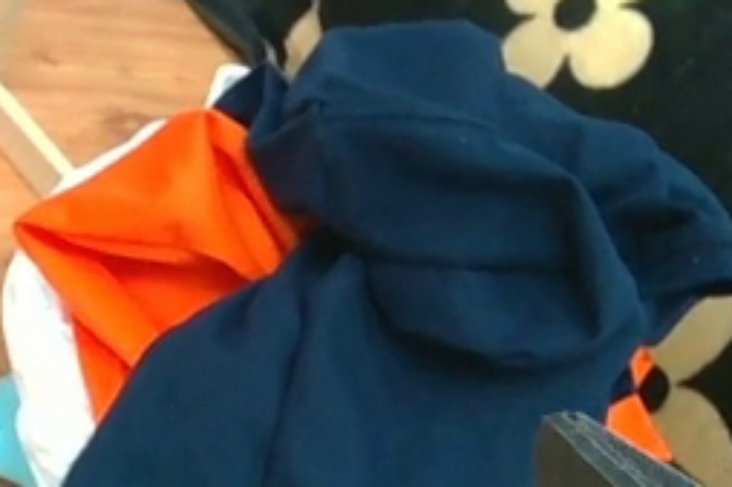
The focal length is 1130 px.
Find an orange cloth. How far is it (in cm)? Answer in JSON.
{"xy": [171, 229], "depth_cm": 42.4}
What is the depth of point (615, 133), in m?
0.47
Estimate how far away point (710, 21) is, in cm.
61.1
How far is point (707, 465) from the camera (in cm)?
61.8
